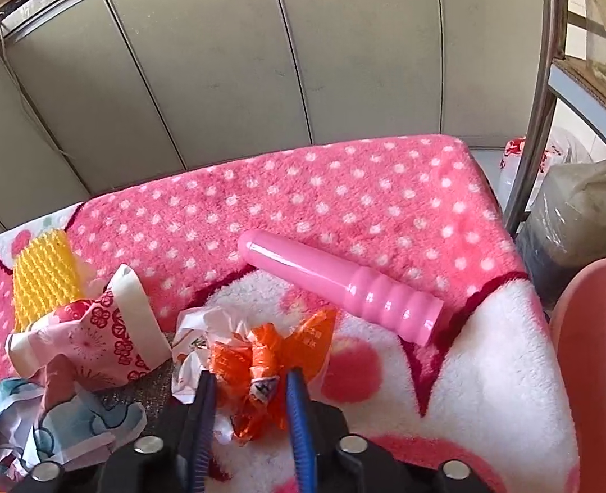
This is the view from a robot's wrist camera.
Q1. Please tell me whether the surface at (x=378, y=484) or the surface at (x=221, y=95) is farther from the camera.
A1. surface at (x=221, y=95)

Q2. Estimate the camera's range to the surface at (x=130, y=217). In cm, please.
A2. 22.9

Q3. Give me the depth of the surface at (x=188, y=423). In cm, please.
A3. 7.8

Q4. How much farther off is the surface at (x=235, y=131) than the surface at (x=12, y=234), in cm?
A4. 70.3

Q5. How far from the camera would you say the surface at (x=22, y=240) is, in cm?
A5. 24.0

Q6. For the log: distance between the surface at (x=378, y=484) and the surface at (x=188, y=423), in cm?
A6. 5.1

